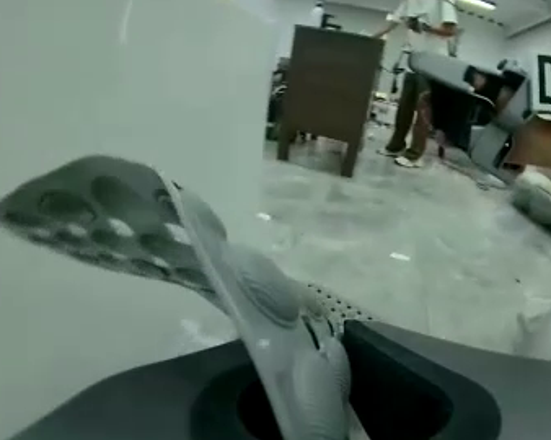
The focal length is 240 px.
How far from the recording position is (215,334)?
47.7 cm

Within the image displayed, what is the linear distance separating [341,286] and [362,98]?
37.86 inches

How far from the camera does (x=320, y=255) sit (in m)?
0.721

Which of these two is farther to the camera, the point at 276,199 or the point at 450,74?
the point at 276,199

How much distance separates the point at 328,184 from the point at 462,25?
5460 mm

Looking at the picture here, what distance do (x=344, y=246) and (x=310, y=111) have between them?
0.823m

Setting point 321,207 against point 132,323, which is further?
point 321,207

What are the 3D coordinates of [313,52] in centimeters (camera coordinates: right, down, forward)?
(15.7, -84.7, 108.4)

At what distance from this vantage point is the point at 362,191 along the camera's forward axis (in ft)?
3.838

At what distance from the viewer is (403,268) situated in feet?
2.233

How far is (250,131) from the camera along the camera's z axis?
0.485m

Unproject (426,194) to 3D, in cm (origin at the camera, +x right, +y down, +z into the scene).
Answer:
(86.4, -14.1, 123.9)

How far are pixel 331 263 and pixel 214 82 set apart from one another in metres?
0.543

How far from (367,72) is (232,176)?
988 mm

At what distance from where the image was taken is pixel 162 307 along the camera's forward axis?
392mm

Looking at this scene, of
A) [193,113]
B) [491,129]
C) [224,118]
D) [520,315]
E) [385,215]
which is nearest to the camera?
[491,129]

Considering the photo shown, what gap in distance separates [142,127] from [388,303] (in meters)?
0.606

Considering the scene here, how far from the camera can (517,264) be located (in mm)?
684

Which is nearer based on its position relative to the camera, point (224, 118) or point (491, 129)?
point (491, 129)

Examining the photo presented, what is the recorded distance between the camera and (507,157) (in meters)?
0.189

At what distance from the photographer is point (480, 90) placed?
0.170m

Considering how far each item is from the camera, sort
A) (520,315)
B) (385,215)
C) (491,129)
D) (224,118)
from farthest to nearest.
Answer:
(385,215)
(520,315)
(224,118)
(491,129)

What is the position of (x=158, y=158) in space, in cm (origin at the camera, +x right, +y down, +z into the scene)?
(-14.9, -7.4, 30.6)
